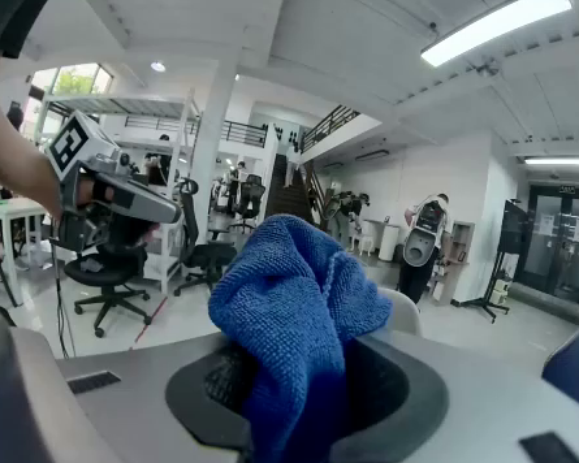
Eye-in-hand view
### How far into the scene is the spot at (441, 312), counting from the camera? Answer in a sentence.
Looking through the camera, the spot at (441, 312) is about 2.19m away.

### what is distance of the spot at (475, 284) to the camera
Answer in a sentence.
The distance between the lens and the spot at (475, 284) is 2.37m.

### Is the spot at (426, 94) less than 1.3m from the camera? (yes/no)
No

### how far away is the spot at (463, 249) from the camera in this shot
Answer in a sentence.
The spot at (463, 249) lies at roughly 2.35m from the camera.

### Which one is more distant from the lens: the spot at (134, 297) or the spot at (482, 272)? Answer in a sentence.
Between the spot at (134, 297) and the spot at (482, 272), the greater distance from the camera belongs to the spot at (482, 272).

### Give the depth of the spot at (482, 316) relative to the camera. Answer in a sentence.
Along the camera's viewing axis, the spot at (482, 316) is 2.00m out.

